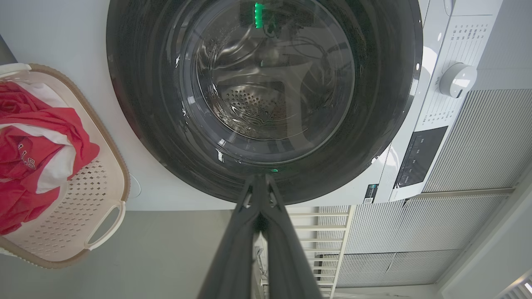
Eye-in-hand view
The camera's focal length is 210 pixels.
Input: If every pixel's y were replaced by height minus y, which side would the white dial near [459, 79] land on, right or left?
Output: right
Input: Measuring horizontal pixel position from the image's left edge, is the white dial near [459, 79] nearer to that edge than the small label near [372, 187]?
Output: no
